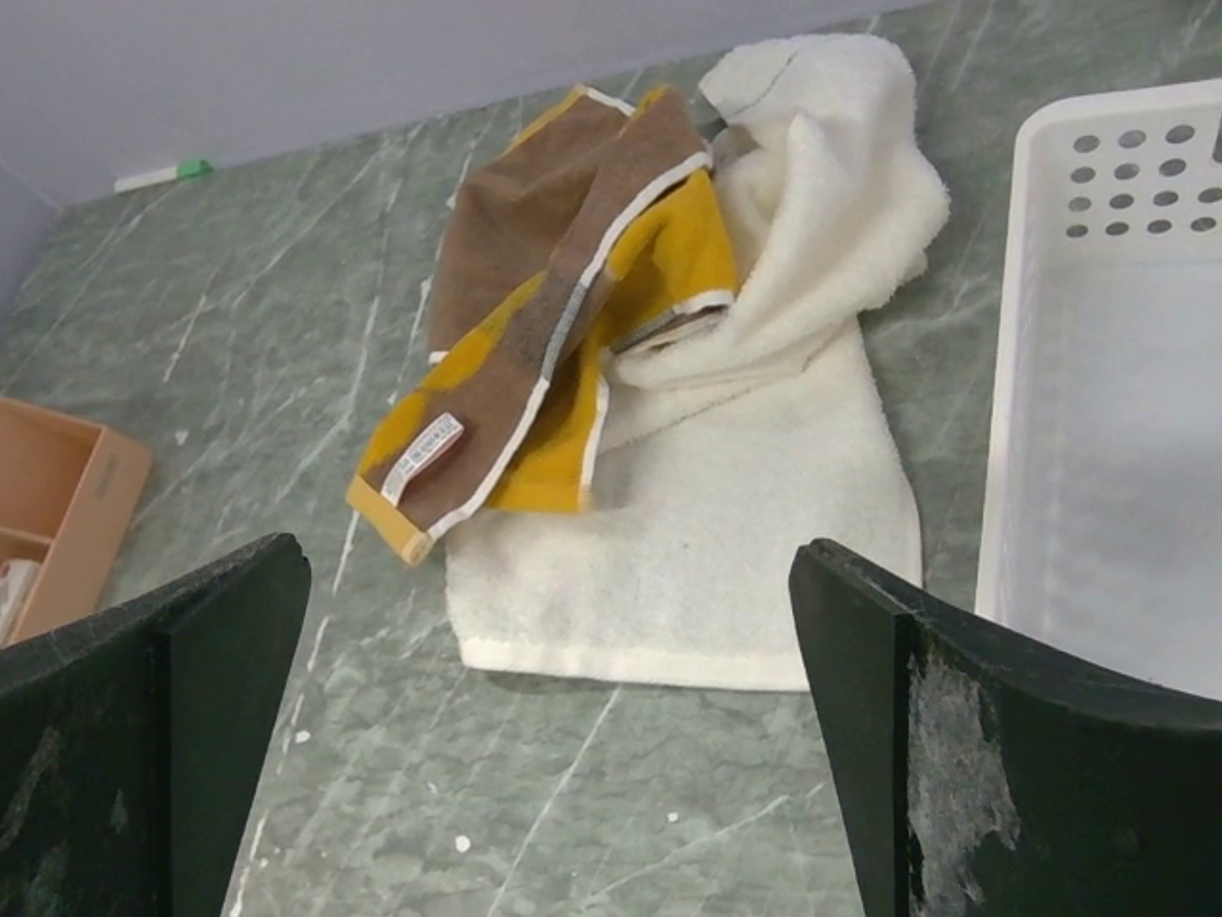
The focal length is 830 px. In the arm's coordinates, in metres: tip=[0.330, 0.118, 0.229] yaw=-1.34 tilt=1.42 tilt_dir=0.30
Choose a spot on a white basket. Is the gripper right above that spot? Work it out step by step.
White basket: pixel (1179, 549)
Going straight down, the gripper lands at: (791, 766)
Error right in the image ≈ 0.151 m
Error up in the image ≈ 0.065 m
Image right, in the arm's axes = (cos(yaw), sin(yaw)) = (cos(-1.34), sin(-1.34)) = (0.229, -0.973)
Image up, in the arm's axes = (-sin(yaw), cos(yaw)) = (0.973, 0.229)
Move = error right × image right + error up × image up = 0.151 × (0.229, -0.973) + 0.065 × (0.973, 0.229) = (0.098, -0.132) m
Goal = tip + move = (0.330, 0.118) + (0.098, -0.132) = (0.428, -0.014) m
Distance to move = √(0.098² + (-0.132)²) = 0.164 m
Lined up (within 0.02 m)? 0.164 ≥ 0.02, so no
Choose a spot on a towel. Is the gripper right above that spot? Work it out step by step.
Towel: pixel (589, 268)
Going straight down, the gripper lands at: (791, 766)
Error right in the image ≈ -0.049 m
Error up in the image ≈ 0.203 m
Image right, in the arm's axes = (cos(yaw), sin(yaw)) = (cos(-1.34), sin(-1.34)) = (0.229, -0.973)
Image up, in the arm's axes = (-sin(yaw), cos(yaw)) = (0.973, 0.229)
Move = error right × image right + error up × image up = -0.049 × (0.229, -0.973) + 0.203 × (0.973, 0.229) = (0.186, 0.094) m
Goal = tip + move = (0.330, 0.118) + (0.186, 0.094) = (0.516, 0.212) m
Distance to move = √(0.186² + 0.094²) = 0.208 m
Lined up (within 0.02 m)? 0.208 ≥ 0.02, so no
